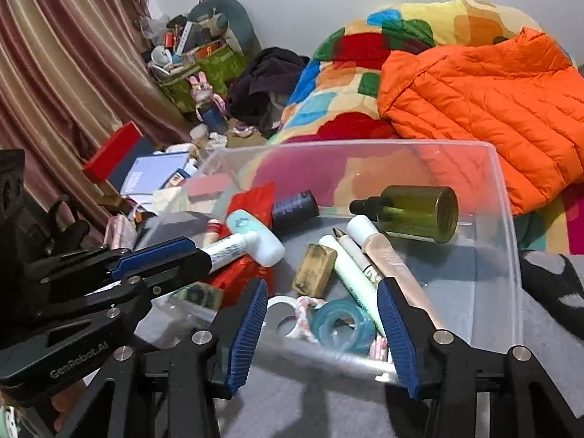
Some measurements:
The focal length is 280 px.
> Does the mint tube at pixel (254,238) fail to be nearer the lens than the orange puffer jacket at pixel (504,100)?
no
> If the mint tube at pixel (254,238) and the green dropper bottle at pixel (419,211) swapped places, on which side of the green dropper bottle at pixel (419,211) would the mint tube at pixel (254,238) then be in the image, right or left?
right
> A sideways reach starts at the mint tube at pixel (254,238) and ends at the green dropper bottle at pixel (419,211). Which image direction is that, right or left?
right
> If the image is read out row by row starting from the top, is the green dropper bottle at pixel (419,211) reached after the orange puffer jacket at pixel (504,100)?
yes
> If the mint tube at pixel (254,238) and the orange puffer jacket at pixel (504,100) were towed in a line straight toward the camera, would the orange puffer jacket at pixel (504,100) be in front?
no
